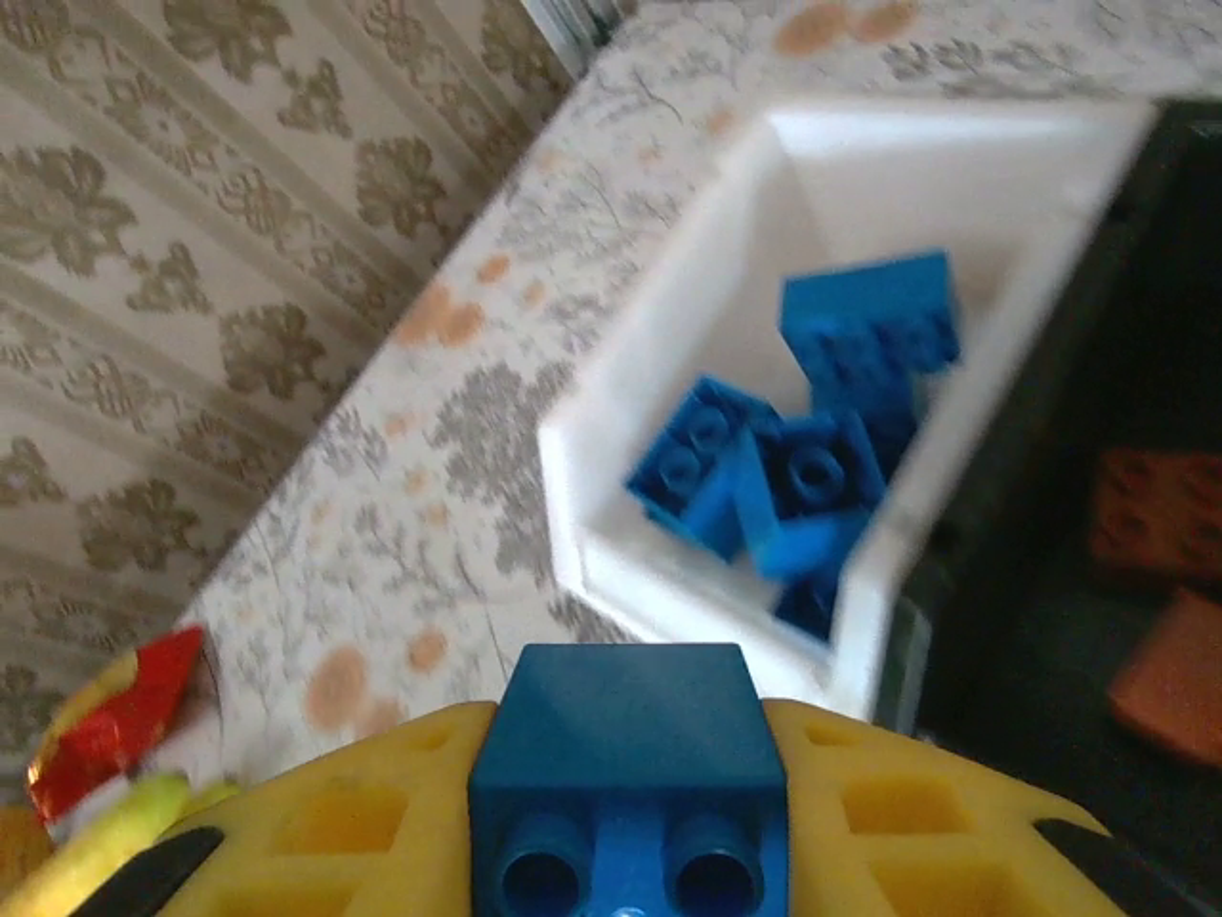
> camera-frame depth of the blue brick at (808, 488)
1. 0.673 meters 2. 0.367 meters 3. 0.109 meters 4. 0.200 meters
4. 0.200 meters
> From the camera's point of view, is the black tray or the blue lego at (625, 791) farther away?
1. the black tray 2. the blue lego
1. the black tray
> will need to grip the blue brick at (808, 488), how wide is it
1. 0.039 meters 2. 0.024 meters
1. 0.039 meters
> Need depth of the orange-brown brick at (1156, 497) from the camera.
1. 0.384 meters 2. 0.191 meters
2. 0.191 meters
